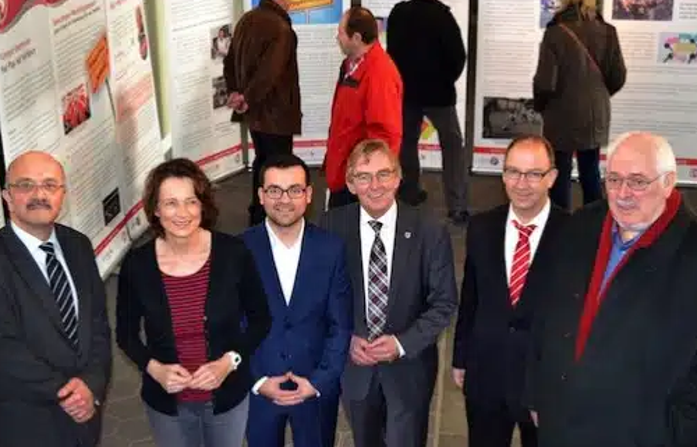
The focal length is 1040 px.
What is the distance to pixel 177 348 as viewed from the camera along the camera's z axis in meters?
3.50

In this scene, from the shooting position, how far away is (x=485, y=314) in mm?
3657

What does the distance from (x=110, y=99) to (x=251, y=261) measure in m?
3.46

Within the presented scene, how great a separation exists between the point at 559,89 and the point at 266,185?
373 centimetres

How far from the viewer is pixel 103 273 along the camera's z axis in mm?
6705

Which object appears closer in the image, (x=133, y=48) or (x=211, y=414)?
(x=211, y=414)

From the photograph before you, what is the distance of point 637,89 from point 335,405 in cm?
527

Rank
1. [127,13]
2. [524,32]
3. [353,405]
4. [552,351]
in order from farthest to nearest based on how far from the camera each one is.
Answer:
1. [524,32]
2. [127,13]
3. [353,405]
4. [552,351]

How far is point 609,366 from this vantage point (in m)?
3.10

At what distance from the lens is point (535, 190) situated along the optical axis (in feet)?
11.7

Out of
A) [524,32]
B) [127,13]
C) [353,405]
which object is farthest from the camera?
[524,32]

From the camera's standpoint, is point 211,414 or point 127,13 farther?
point 127,13

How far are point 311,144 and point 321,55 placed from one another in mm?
778

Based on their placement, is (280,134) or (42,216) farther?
(280,134)

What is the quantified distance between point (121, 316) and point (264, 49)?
12.2 feet

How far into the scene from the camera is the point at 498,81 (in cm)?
842

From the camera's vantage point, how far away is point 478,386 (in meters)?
3.75

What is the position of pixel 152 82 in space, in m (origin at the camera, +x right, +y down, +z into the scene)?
(-1.41, -1.01, 7.42)

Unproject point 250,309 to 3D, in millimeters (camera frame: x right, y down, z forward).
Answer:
(-337, 297, 3554)

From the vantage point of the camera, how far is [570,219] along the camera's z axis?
338 centimetres

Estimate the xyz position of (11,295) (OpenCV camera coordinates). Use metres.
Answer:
(-1.11, 0.24, 3.40)

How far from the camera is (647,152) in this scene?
307 cm

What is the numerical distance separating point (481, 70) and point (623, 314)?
5576mm
